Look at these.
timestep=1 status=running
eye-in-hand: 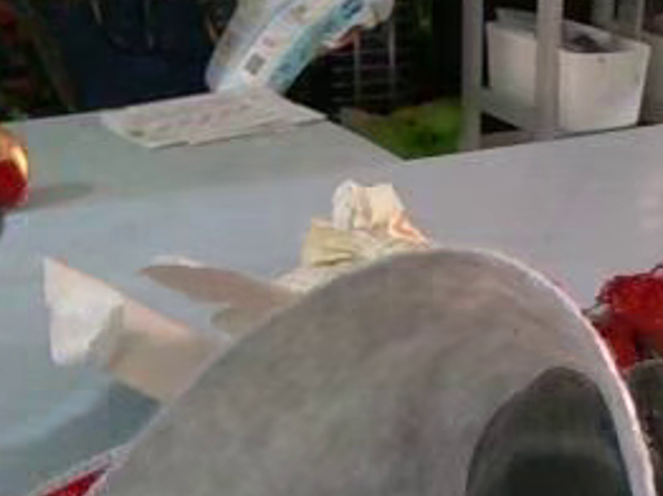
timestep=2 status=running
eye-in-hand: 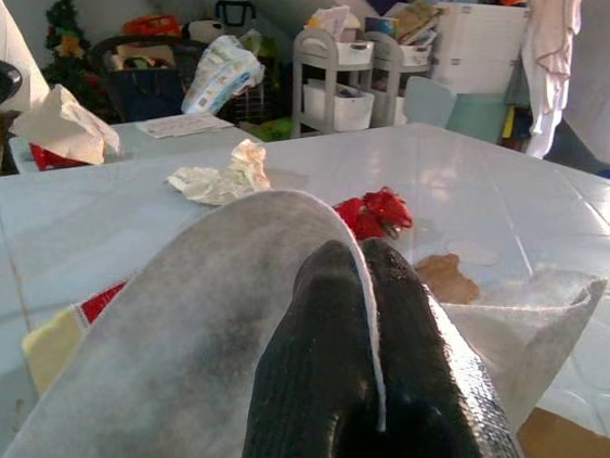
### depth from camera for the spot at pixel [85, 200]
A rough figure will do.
approx. 0.47 m

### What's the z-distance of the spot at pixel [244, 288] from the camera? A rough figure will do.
approx. 0.14 m

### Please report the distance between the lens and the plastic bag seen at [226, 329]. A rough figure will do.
approx. 0.15 m

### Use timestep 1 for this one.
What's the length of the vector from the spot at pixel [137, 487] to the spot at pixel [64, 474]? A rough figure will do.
approx. 0.25 m

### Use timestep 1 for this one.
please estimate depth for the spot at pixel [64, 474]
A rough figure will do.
approx. 0.38 m

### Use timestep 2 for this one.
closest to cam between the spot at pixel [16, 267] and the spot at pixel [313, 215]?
the spot at pixel [313, 215]

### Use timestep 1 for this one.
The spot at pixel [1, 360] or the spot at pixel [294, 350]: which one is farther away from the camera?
the spot at pixel [1, 360]

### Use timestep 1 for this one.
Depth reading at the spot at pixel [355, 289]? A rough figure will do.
approx. 0.13 m

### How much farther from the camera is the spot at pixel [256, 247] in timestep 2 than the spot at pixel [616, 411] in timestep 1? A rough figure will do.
0.06 m

